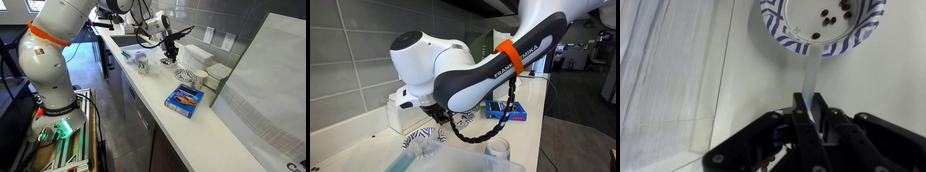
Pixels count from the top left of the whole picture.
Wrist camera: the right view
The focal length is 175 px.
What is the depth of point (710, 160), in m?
0.081
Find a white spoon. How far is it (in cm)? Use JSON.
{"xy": [811, 72], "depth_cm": 16.4}
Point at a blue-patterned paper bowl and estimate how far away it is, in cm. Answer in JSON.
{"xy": [773, 20], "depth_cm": 23.2}
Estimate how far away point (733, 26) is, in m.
0.272
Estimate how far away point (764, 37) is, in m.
0.262
